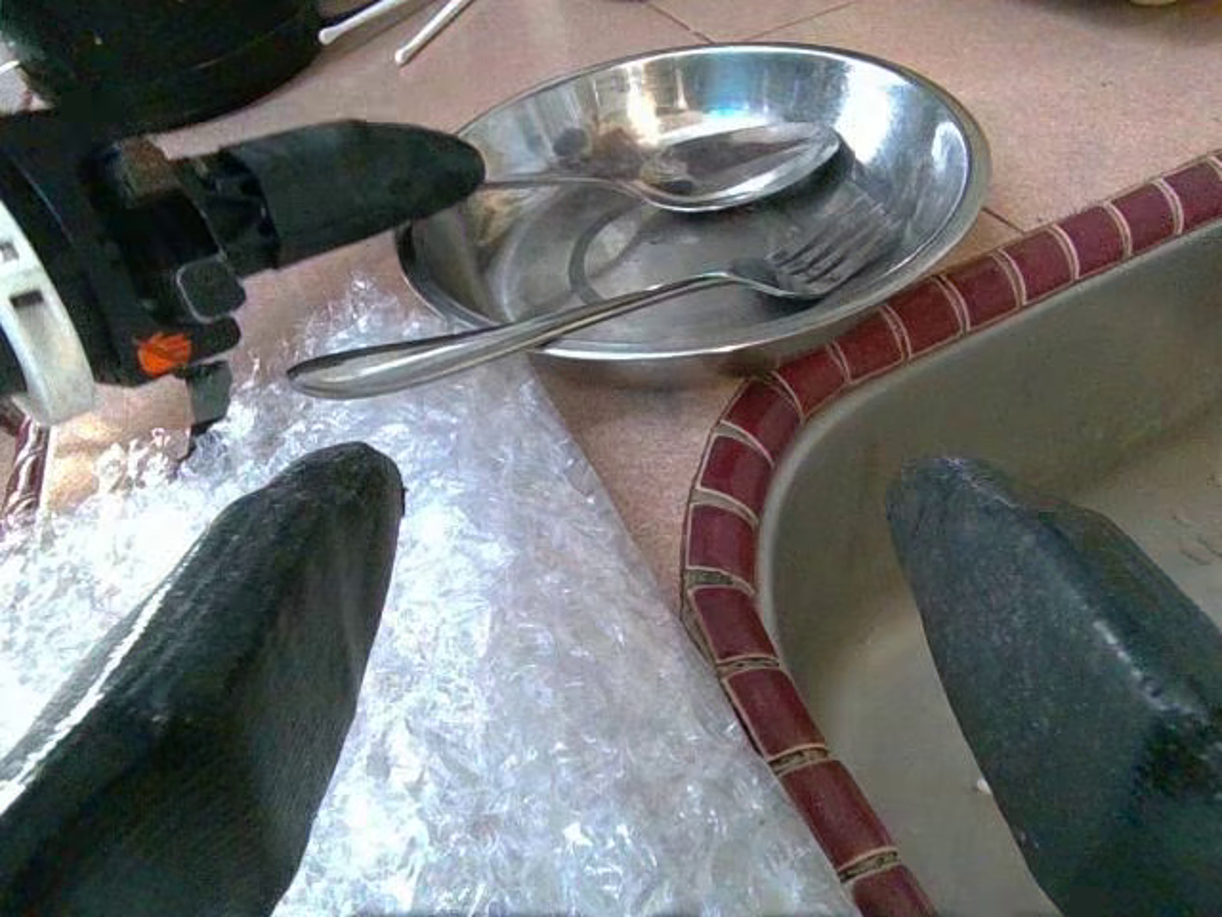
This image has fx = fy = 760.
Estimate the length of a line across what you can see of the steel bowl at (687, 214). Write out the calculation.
True span ≈ 15.9 cm
Endpoints: (401, 258), (988, 168)
Span in pixels = sqrt((988 - 401)^2 + (258 - 168)^2) = 594 px
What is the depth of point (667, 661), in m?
0.119
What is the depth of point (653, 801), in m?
0.099
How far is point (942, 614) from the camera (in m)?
0.088
